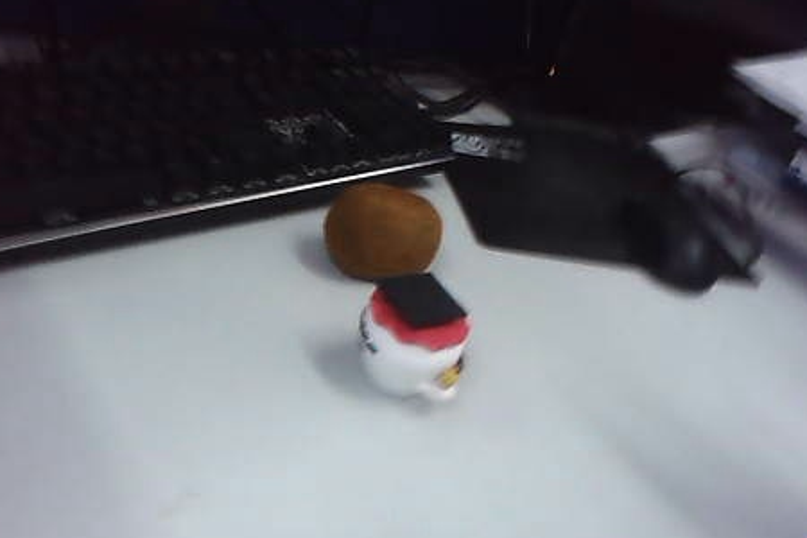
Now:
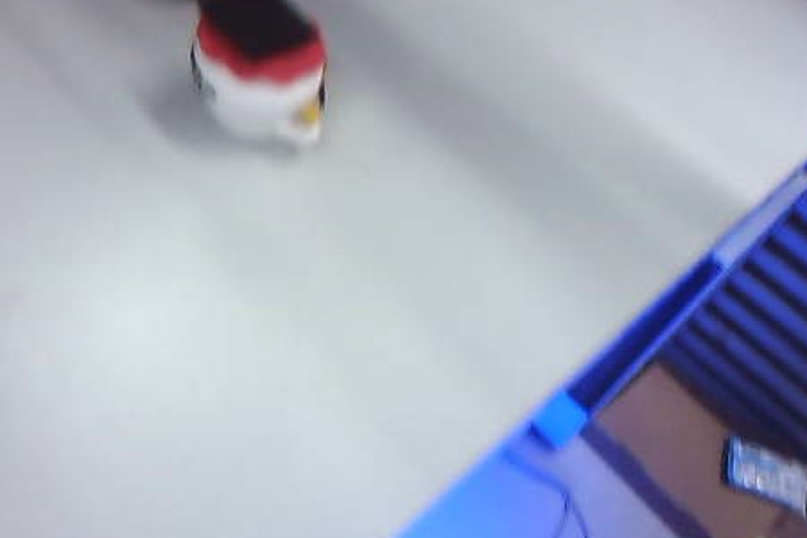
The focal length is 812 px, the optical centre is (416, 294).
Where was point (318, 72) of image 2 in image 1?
[461, 344]
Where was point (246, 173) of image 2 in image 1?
[388, 419]
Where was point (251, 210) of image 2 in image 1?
[390, 450]
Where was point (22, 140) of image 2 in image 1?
[214, 367]
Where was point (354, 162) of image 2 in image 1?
[478, 424]
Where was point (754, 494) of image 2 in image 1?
out of view
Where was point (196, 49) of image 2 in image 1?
[366, 313]
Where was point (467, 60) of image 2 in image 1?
[577, 357]
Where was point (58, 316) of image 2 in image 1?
[223, 511]
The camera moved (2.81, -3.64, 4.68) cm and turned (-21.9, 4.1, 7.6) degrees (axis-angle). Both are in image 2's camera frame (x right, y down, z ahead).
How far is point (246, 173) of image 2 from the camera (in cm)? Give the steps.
Same point in image 1: (388, 419)
Lens distortion: small
Without the rotation = (388, 419) rotated by (21.9, -4.1, -7.6) degrees = (324, 112)
Disparity in x = 324 - 246 = 78 px
Pixels from centre = 324 - 416 = -92 px
Depth = (focal length × move right - pixels from centre × move ahead) / disparity = (812 × 2.81 - (-92) × 4.68) / 78 = (2281.72 - (-430.56)) / 78 = 2712.28 / 78 = 34.8 cm
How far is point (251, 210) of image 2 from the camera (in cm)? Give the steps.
Same point in image 1: (390, 450)
Lens distortion: small
Without the rotation = (390, 450) rotated by (21.9, -4.1, -7.6) degrees = (331, 143)
Disparity in x = 331 - 251 = 80 px
Pixels from centre = 331 - 416 = -85 px
Depth = (focal length × move right - pixels from centre × move ahead) / disparity = (812 × 2.81 - (-85) × 4.68) / 80 = (2281.72 - (-397.8)) / 80 = 2679.52 / 80 = 33.5 cm
